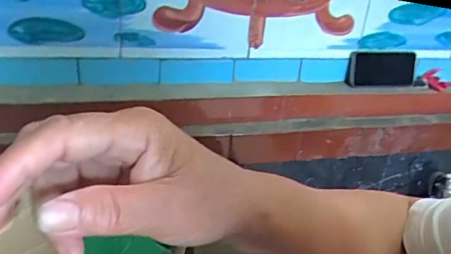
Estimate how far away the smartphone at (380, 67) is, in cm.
97.3
